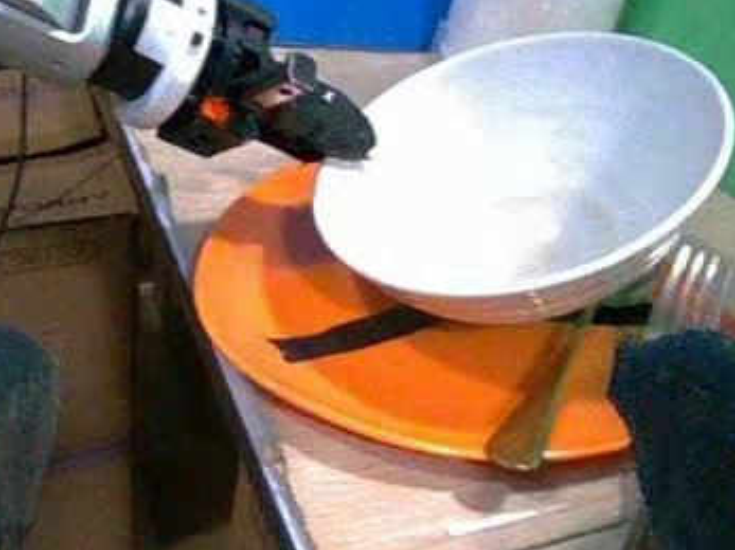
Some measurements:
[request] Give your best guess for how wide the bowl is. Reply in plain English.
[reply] About 151 millimeters across.
